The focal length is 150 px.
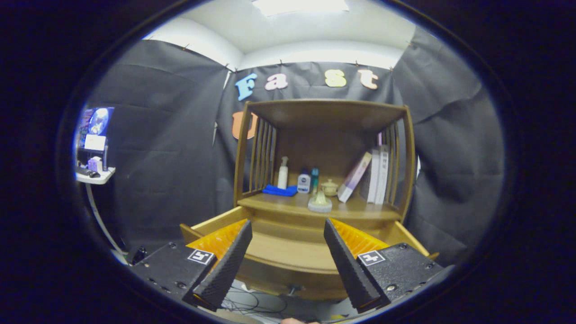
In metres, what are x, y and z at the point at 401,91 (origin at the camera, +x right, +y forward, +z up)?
(0.982, 0.834, 0.748)

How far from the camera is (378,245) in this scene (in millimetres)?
77

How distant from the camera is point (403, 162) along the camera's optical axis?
0.85 m

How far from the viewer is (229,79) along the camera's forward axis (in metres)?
1.26

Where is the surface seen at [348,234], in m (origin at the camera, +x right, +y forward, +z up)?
(0.050, 0.109, -0.073)

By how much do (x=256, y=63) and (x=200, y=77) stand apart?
818mm

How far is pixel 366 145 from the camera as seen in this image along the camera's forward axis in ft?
2.21

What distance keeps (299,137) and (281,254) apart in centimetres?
62.6

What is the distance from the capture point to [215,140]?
1.20 m

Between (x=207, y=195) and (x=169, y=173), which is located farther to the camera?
(x=207, y=195)

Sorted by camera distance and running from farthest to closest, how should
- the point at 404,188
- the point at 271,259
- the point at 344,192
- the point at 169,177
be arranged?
the point at 169,177 > the point at 344,192 > the point at 404,188 > the point at 271,259

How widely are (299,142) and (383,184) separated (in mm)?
471

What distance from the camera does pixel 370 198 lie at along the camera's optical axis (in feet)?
1.67

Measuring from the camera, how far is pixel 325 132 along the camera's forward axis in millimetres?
725

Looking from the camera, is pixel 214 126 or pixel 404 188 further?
pixel 214 126

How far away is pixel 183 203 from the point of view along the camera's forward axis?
875 mm

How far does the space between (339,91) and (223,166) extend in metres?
1.29

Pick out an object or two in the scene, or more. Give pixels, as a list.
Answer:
- screen [95,128]
